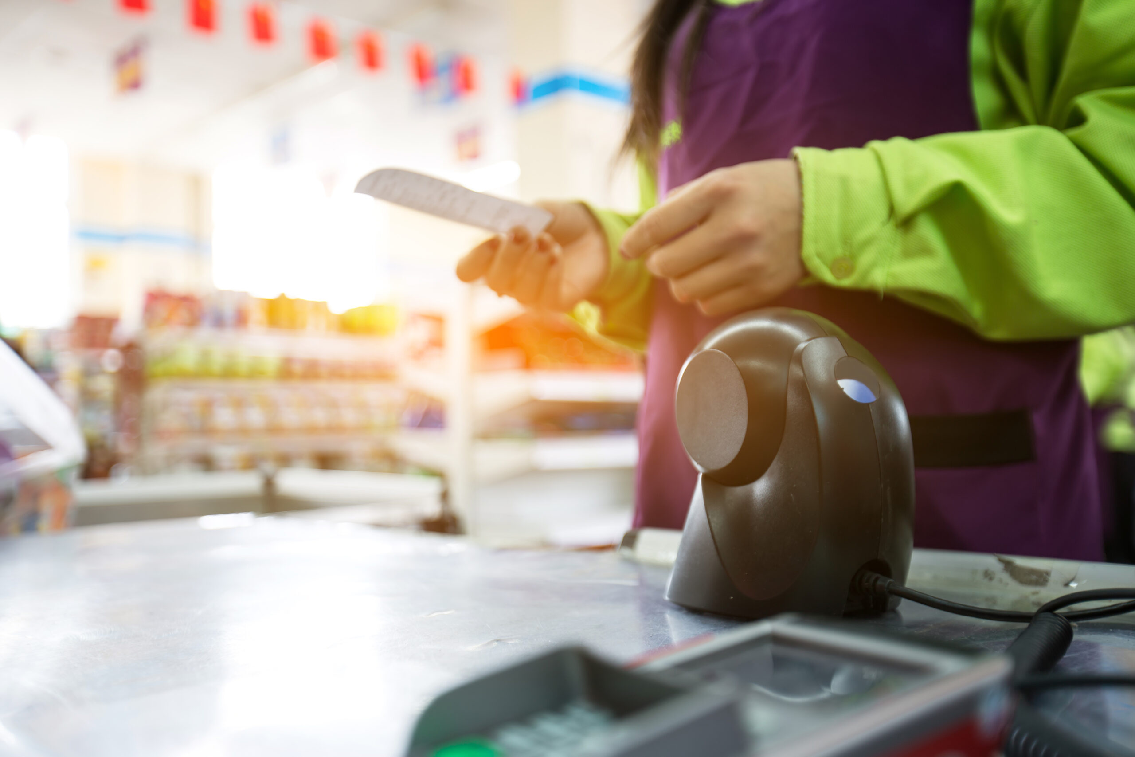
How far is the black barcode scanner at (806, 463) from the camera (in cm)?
47.8
